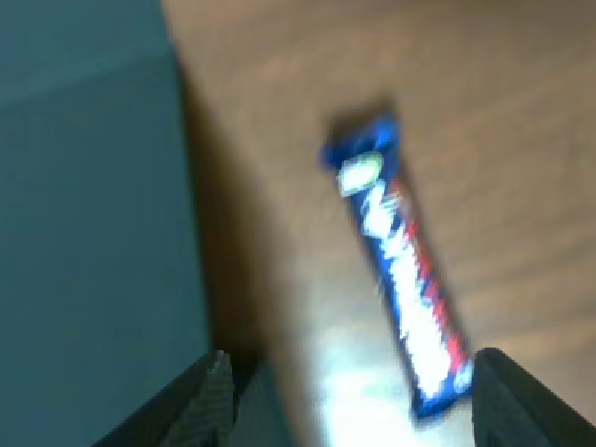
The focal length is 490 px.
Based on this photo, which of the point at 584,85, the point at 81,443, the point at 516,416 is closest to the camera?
the point at 516,416

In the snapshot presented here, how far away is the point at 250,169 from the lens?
0.827 feet

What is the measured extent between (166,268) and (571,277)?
0.639 feet

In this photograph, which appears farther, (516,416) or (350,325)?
(350,325)

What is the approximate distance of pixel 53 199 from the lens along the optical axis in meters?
0.235

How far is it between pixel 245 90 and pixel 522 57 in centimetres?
13.9

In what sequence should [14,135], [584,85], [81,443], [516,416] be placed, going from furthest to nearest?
[14,135]
[584,85]
[81,443]
[516,416]

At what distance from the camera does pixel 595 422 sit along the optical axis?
0.789 ft

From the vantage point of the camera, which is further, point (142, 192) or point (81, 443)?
point (142, 192)

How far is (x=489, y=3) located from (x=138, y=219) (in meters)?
0.194

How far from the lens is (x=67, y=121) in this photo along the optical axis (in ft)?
0.809

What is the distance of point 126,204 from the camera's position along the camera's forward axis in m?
0.224

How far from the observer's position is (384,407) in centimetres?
25.6

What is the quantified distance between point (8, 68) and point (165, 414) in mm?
253

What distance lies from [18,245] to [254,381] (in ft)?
0.408

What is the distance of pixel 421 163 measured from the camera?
0.783 feet

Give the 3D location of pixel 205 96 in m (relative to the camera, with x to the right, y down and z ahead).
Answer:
(-0.046, -0.065, 0.251)

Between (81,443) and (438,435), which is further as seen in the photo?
(438,435)

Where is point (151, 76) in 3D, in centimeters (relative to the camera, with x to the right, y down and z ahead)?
(-7.1, -7.2, 24.4)

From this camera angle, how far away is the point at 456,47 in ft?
0.754

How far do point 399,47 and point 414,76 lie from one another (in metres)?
0.016

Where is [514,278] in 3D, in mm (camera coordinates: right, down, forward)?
(111, 28, 238)

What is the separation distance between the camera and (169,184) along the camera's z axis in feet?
0.727
